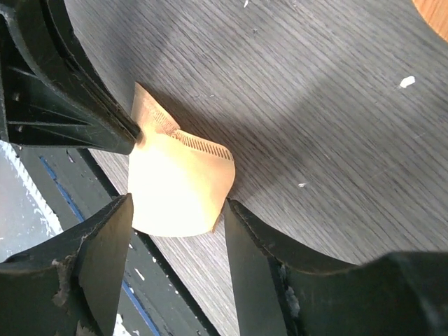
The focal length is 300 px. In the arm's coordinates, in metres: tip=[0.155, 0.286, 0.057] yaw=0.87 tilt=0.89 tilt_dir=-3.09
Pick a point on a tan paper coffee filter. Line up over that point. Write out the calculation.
Tan paper coffee filter: pixel (182, 166)
Spot straight below the gripper: (224, 182)
Offset right in the picture ≈ -0.029 m
Offset up in the picture ≈ 0.006 m
Picture right, in the arm's axes = (cos(yaw), sin(yaw)) = (cos(0.87), sin(0.87)) = (0.645, 0.764)
Picture up, in the arm's axes = (-sin(yaw), cos(yaw)) = (-0.764, 0.645)
Move = offset right * picture right + offset up * picture up = -0.029 * (0.645, 0.764) + 0.006 * (-0.764, 0.645) = (-0.023, -0.018) m
Goal = tip + move = (0.155, 0.286) + (-0.023, -0.018) = (0.132, 0.268) m
Distance to move = sqrt((-0.023)^2 + (-0.018)^2) = 0.029 m
Already lined up (within 0.02 m)? 0.029 >= 0.02, so no
